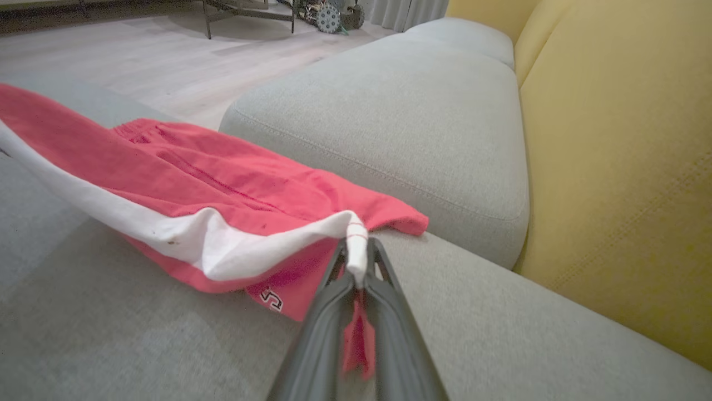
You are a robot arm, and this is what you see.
> 0.7 m: is the mustard backrest seen at (612,167) farther than that from the camera?
(A) Yes
(B) No
B
> Let me know the depth of point (166,39).
(A) 0.184 m
(B) 0.763 m
(C) 1.551 m
(D) 0.375 m
C
> Is point (519,24) more remote from the camera than point (486,179)?
(A) No
(B) Yes
B
> How far does the camera sit from point (458,155)?
(A) 0.447 m
(B) 0.140 m
(C) 0.250 m
A
> i need the depth for point (261,338)
(A) 0.168 m
(B) 0.318 m
A
> Tell me the distance from the viewpoint to point (190,287).
(A) 0.330 m
(B) 0.601 m
(C) 1.095 m
(D) 0.181 m
D
> need distance point (486,179) to the mustard backrest seen at (612,167)
(A) 0.020 m
(B) 0.150 m
(C) 0.076 m
(D) 0.039 m
B
> what is distance of point (517,179) to the camera
(A) 0.153 m
(B) 0.268 m
(C) 0.467 m
C
